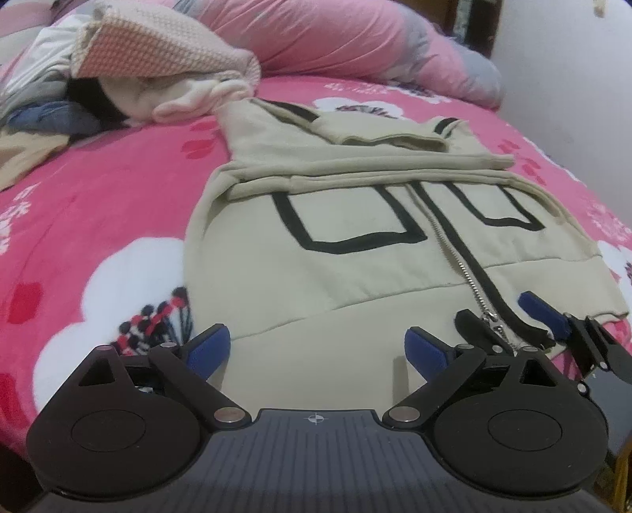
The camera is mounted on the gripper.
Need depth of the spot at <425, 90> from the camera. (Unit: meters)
Around 0.817m
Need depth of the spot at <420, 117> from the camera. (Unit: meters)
Around 0.577m
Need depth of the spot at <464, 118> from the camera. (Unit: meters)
Around 0.664m
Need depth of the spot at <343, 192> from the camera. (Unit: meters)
Around 0.290m
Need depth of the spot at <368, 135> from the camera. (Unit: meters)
Around 0.392m
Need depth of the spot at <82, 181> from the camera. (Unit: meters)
Around 0.292m
